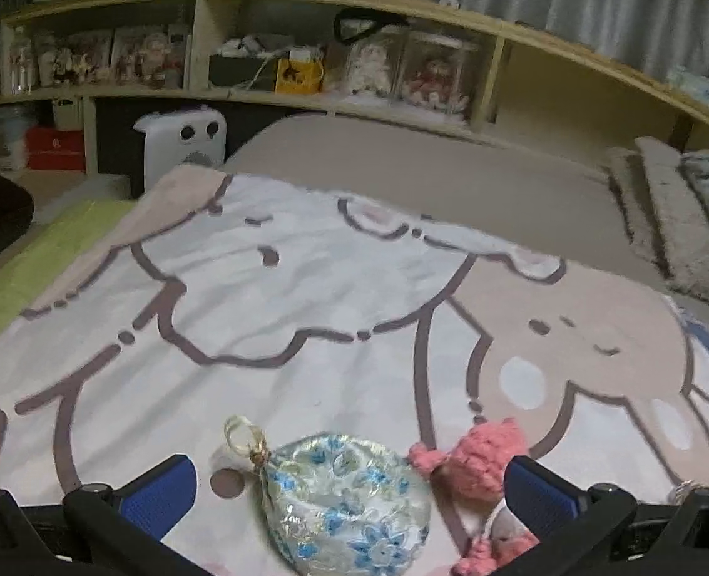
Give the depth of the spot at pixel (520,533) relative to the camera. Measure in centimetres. 21.2cm
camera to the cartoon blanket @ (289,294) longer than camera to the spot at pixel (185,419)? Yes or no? yes
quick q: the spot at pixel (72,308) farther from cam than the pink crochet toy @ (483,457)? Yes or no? yes
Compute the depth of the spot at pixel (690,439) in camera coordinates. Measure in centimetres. 34.6cm
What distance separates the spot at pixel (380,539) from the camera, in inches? 8.2in
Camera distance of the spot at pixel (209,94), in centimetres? 104.4cm
